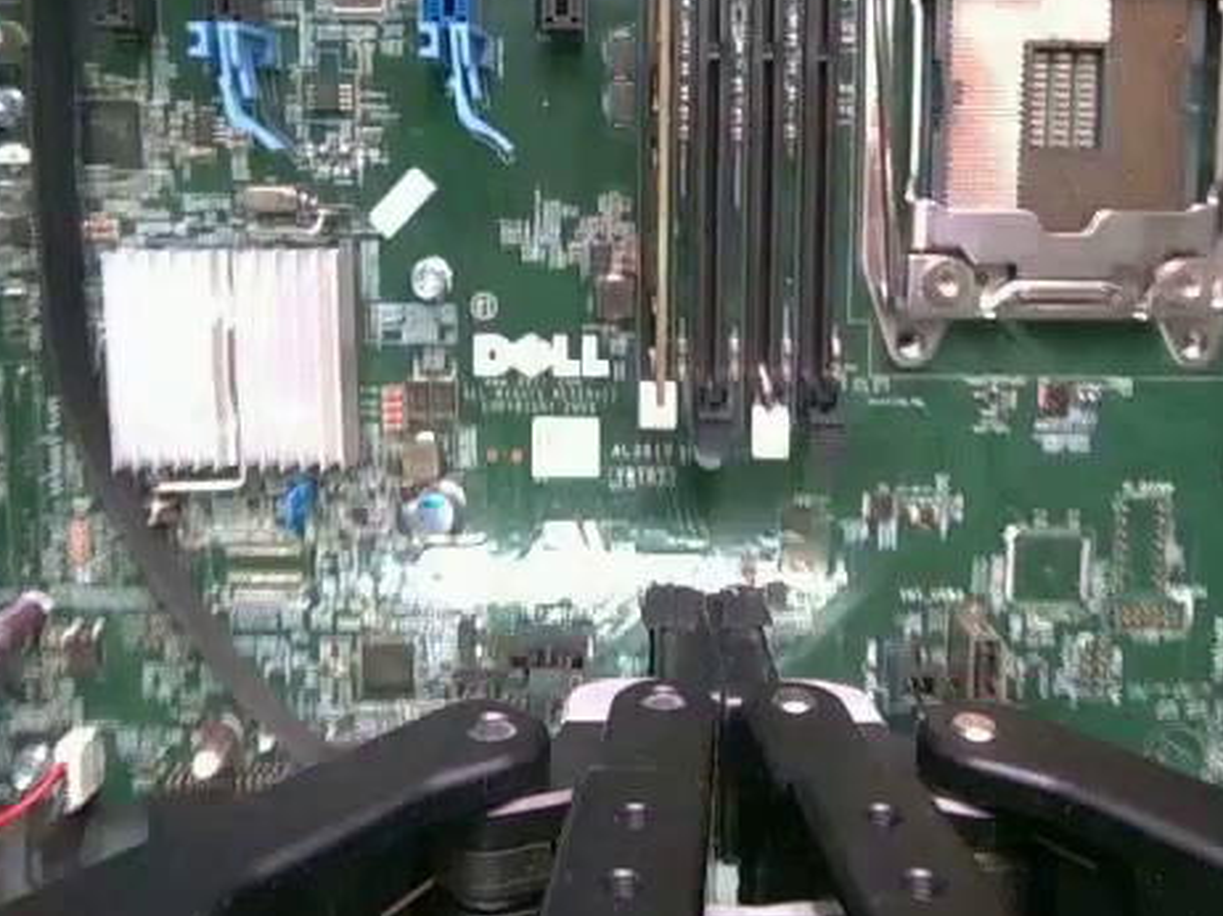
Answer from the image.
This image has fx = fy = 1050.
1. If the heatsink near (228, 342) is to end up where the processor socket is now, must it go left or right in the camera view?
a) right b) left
a) right
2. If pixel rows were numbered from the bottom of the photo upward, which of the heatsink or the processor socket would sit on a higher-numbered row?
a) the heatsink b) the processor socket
b) the processor socket
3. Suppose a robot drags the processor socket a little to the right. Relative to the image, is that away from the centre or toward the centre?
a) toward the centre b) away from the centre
b) away from the centre
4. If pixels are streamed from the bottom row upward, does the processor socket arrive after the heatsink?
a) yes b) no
a) yes
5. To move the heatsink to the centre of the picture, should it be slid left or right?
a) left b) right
b) right
